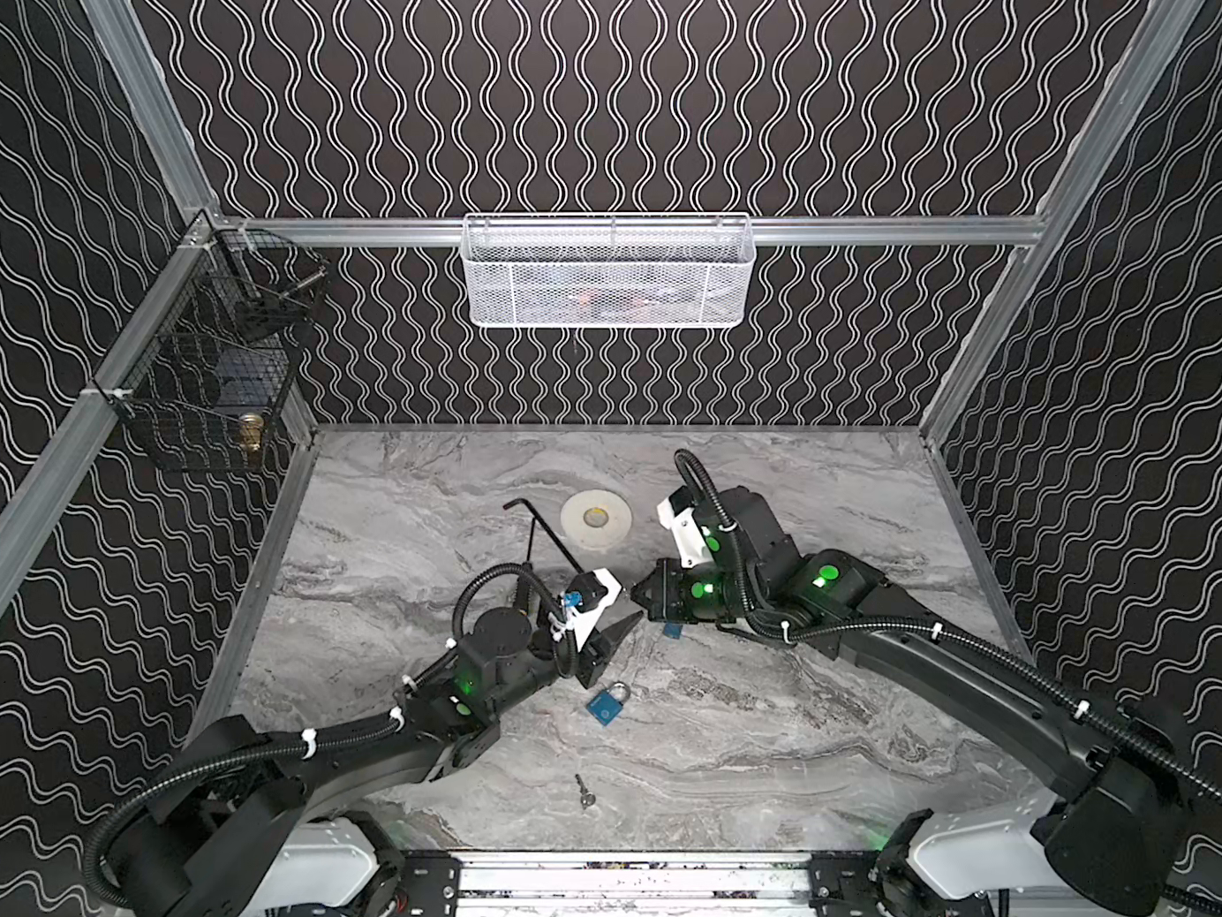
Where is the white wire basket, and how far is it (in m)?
(640, 273), 0.617 m
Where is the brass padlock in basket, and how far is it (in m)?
(250, 422), 0.823 m
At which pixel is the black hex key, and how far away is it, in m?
(521, 501), 1.117 m
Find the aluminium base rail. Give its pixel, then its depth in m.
(500, 892), 0.770 m
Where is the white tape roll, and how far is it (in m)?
(597, 520), 1.088 m
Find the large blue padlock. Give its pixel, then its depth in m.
(608, 703), 0.889 m
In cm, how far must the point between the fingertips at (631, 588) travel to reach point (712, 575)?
14.4
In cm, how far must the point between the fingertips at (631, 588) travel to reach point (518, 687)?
17.9
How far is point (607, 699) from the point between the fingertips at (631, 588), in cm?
20.7
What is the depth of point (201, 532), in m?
0.945
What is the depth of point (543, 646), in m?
0.700
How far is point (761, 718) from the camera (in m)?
0.888
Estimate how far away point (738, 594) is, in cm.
59.6
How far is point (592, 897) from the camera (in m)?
0.766
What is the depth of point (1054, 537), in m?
0.931
